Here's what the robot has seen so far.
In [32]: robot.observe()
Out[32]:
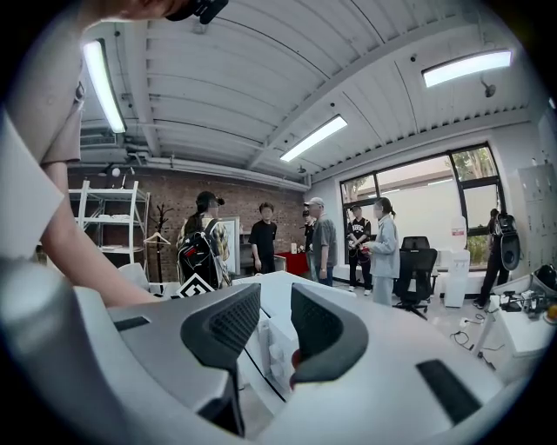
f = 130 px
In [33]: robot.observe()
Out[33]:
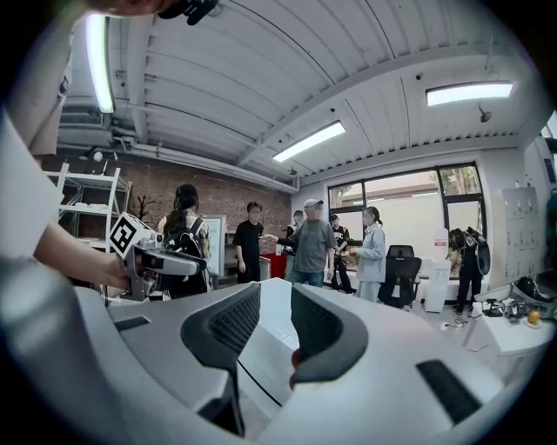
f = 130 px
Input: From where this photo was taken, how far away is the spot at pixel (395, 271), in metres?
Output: Roughly 1.26 meters
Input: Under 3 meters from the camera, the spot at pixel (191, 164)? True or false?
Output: True
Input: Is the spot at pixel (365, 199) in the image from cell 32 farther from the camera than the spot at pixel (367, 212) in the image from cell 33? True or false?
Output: True
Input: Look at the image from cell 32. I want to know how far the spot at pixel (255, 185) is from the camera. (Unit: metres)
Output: Roughly 3.22 meters
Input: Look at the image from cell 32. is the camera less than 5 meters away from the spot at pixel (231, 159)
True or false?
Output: True
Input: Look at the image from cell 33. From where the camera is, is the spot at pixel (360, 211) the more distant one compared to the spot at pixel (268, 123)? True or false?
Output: True
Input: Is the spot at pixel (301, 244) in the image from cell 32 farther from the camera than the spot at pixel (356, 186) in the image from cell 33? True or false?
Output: True
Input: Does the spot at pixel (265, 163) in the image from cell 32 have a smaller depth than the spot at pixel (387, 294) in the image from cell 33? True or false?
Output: False
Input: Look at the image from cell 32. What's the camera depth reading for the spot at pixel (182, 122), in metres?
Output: Roughly 1.46 meters
